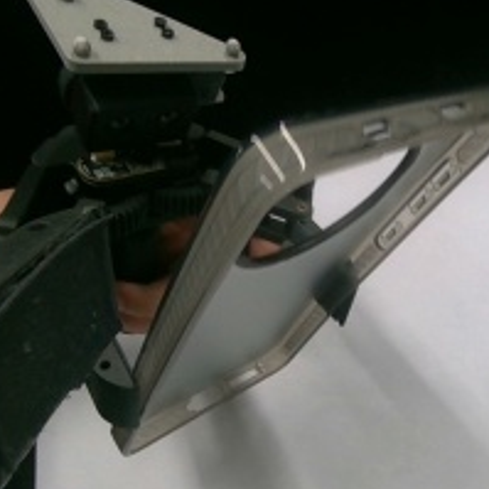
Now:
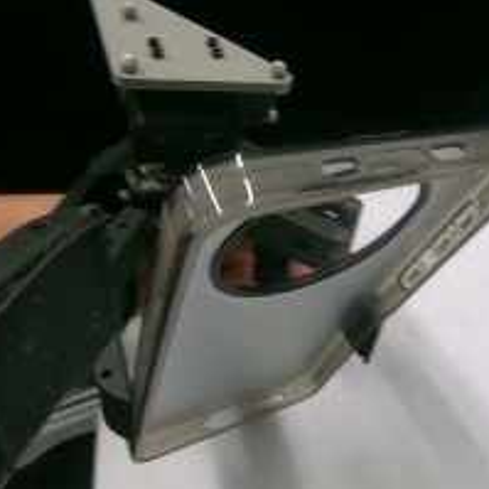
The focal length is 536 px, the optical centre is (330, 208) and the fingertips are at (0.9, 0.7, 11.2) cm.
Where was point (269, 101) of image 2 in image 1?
[219, 81]
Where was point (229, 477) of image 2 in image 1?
[203, 466]
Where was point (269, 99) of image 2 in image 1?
[219, 79]
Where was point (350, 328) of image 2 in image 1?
[323, 295]
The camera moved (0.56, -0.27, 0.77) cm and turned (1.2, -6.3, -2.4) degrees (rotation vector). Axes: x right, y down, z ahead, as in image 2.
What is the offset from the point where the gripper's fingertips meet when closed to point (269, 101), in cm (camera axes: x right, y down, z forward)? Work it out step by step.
In image 1: (219, 81)
Lens distortion: small
Without the rotation = (219, 81) rotated by (-1.2, 6.3, 2.4) degrees = (285, 92)
Shift in x = 285 - 269 = 16 px
Pixels from centre = 285 - 330 = -45 px
Depth = (focal length * move right - pixels from centre * move ahead) / shift = (536 * 0.56 - (-45) * 0.77) / 16 = (300.16 - (-34.65)) / 16 = 334.81 / 16 = 20.9 cm
Right of the camera = (x - centre x) * depth / focal length = (269 - 330) * 20.9 / 536 = -2.4 cm
Down from the camera = (y - centre y) * depth / focal length = (101 - 208) * 20.9 / 536 = -4.2 cm
From the fingertips = (right, down, depth) - fingertips = (-2.4, -4.2, 20.9) - (0.9, 0.7, 11.2) = (-3.3, -4.9, 9.7) cm
Between the fingers? no
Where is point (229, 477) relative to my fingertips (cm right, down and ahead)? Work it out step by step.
In image 1: (203, 466)
Lens distortion: small, but the point shifts too little to triangulate reliably
Depth: about 25.0 cm
Right of the camera: about -4.7 cm
Down from the camera: about 12.7 cm
From the fingertips = (right, down, depth) - fingertips = (-4.7, 12.7, 25.0) - (0.9, 0.7, 11.2) = (-5.6, 12.0, 13.8) cm
Between the fingers? no
